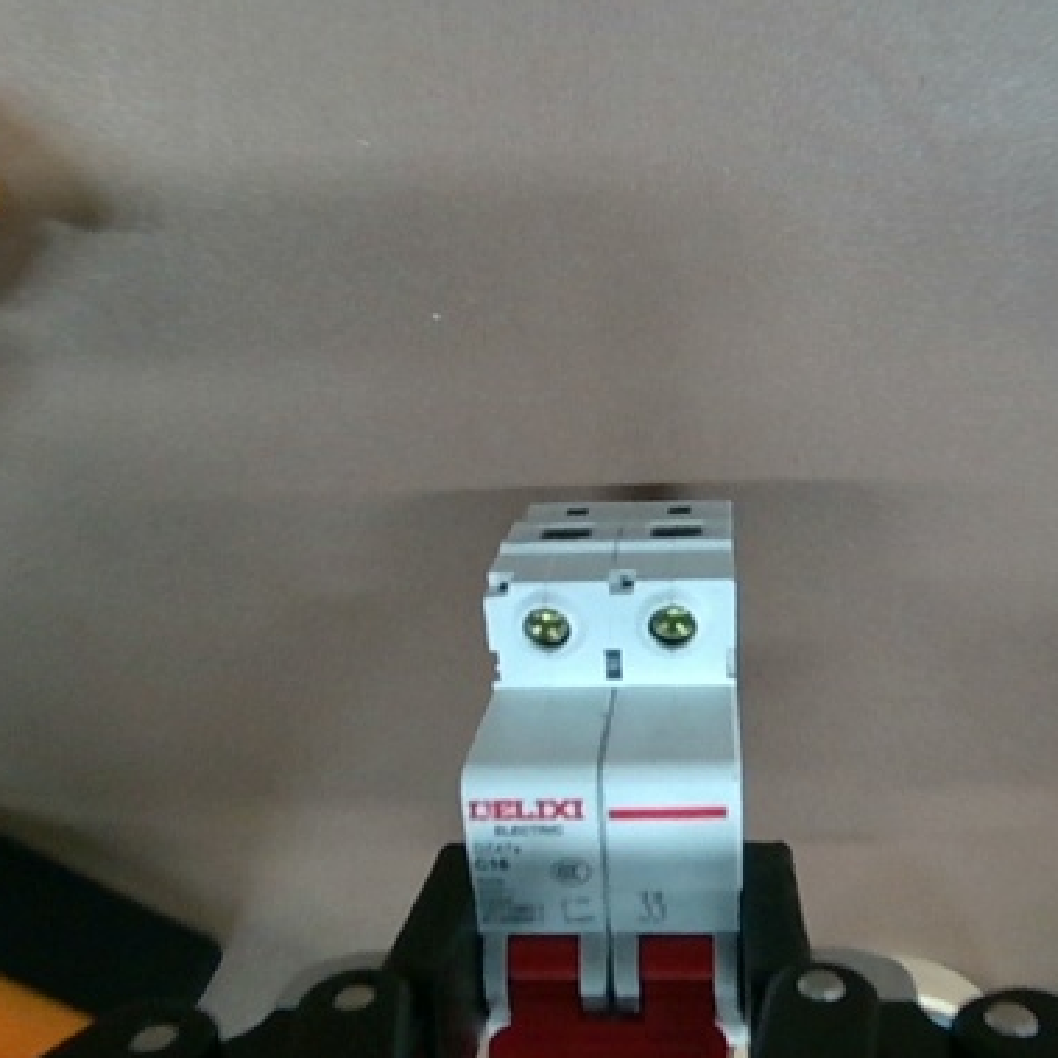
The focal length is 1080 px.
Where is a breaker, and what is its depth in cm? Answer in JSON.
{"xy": [601, 780], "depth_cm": 13.7}
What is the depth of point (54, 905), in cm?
22.6
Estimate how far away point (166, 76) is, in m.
0.19
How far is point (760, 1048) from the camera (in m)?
0.11
